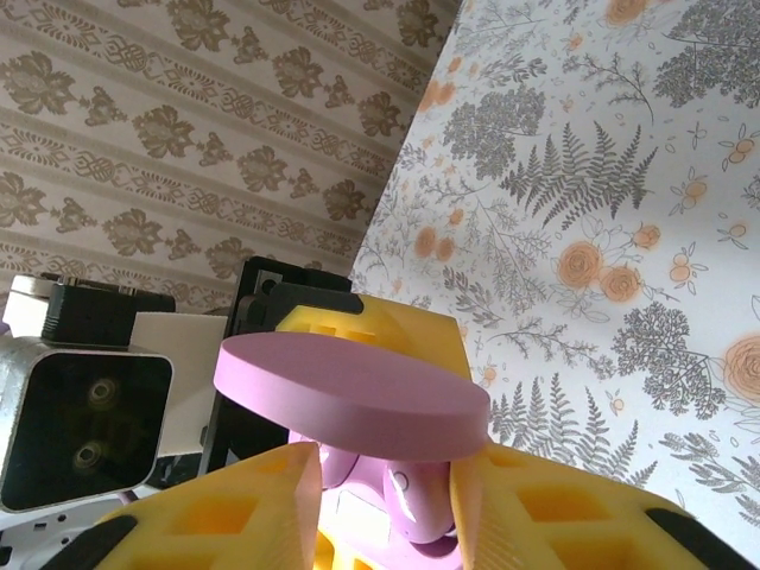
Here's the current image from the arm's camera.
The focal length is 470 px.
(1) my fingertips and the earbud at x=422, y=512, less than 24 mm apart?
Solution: Yes.
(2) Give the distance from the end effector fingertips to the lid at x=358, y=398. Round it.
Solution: 1 in.
